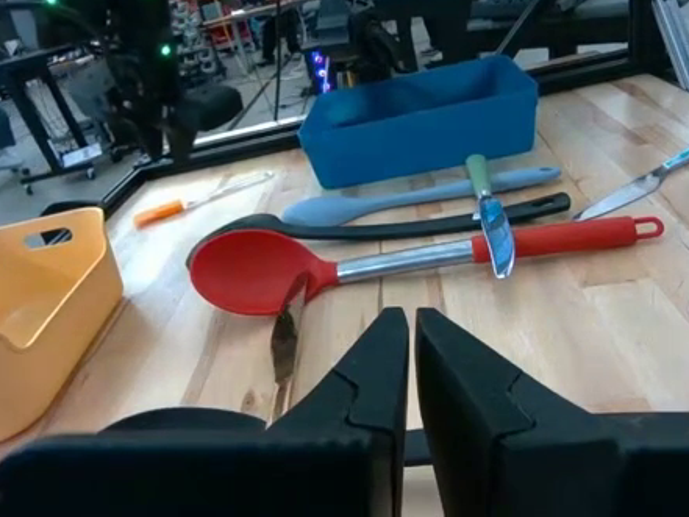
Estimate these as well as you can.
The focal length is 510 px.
Q1. If we only count the gripper's forward direction, how far is the red spoon from the fingertips?
A1. 255 millimeters.

Q2. What lateral offset separates the red spoon from the gripper's fingertips?
A2. Left 100 millimeters.

